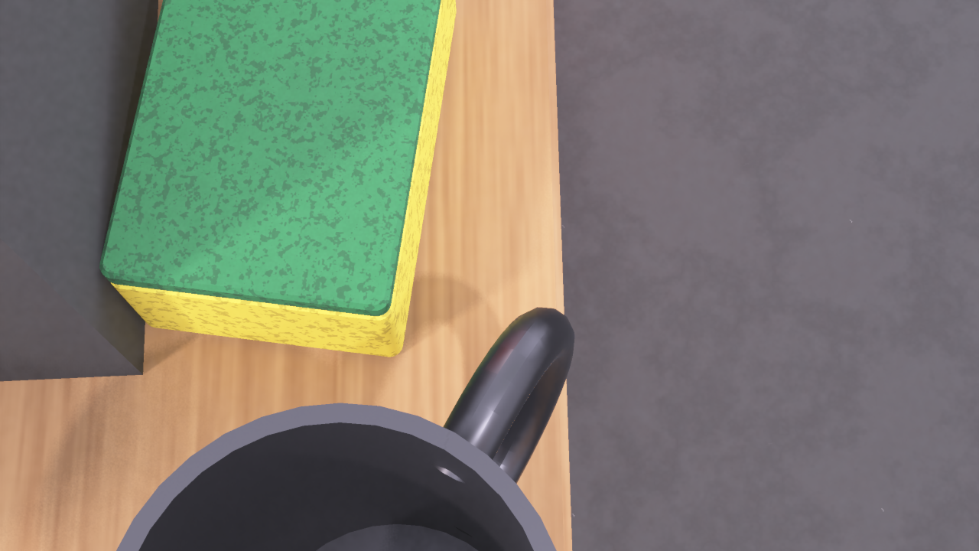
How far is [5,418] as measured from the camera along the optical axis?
1.027ft

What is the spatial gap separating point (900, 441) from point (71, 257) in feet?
3.117

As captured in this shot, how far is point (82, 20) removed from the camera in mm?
280

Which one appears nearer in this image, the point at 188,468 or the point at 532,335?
the point at 188,468

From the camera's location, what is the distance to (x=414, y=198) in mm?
302

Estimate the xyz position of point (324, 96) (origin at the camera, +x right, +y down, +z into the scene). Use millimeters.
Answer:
(-37, -40, 295)

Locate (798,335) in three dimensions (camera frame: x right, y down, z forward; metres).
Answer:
(0.264, 0.051, 1.134)

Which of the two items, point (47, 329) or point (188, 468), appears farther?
point (47, 329)

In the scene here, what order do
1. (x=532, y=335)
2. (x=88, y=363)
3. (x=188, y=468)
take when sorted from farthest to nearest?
(x=88, y=363)
(x=532, y=335)
(x=188, y=468)

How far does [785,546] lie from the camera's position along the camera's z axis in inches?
42.40

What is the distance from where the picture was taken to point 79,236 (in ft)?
0.890

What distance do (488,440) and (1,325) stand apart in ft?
0.388

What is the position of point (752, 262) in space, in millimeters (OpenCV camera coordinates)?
(229, -12, 1156)

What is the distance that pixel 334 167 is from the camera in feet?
0.948

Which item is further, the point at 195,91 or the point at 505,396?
the point at 195,91

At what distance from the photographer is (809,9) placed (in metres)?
1.235

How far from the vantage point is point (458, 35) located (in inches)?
13.54

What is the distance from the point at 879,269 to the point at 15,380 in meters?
0.951

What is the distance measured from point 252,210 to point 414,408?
0.204ft

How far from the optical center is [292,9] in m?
0.302

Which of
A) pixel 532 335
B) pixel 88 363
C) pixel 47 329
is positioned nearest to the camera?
pixel 532 335

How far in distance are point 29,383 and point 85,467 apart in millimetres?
25

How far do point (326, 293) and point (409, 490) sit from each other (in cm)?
5.0
